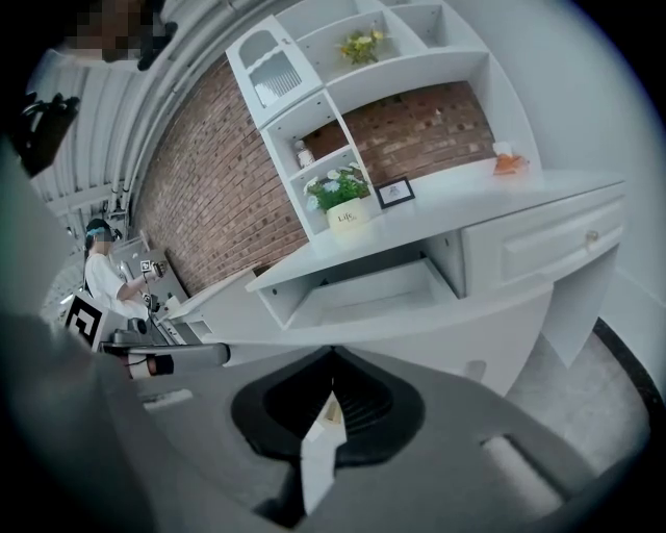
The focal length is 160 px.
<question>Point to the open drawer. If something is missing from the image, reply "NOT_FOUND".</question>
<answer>(364, 294)</answer>
